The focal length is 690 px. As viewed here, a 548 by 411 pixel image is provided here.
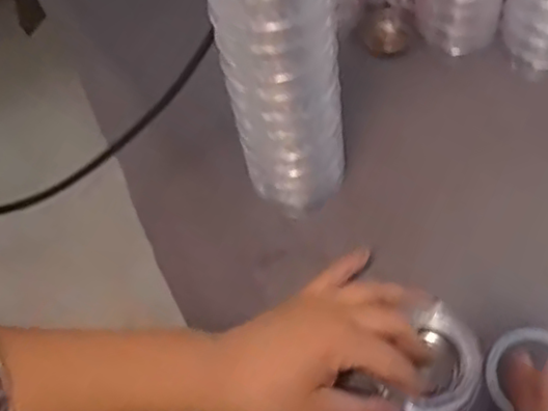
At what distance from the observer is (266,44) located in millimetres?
369

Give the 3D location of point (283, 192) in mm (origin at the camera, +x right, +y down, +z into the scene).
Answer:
(8, -10, 497)

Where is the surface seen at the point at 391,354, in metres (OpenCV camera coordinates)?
(0.066, 0.082, 0.390)

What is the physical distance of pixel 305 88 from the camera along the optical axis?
1.305 feet

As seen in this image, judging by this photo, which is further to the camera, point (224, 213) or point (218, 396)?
point (224, 213)

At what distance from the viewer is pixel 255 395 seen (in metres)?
0.368

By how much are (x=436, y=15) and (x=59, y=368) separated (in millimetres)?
381

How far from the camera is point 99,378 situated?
1.179 ft

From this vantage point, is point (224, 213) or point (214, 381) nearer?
point (214, 381)

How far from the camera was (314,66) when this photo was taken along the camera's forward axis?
387 mm

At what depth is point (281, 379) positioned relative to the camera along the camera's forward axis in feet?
1.209

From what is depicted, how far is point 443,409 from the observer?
0.392 metres

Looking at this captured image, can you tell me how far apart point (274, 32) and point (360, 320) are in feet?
0.547

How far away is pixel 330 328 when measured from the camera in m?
0.380

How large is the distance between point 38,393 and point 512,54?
42.9 cm

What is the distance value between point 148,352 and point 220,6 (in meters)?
0.184

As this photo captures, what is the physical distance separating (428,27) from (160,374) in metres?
0.352

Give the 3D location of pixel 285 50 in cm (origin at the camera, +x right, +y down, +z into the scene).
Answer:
(0.7, -8.4, 37.0)

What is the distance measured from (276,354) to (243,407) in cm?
3.1

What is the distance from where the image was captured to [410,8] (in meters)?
0.573
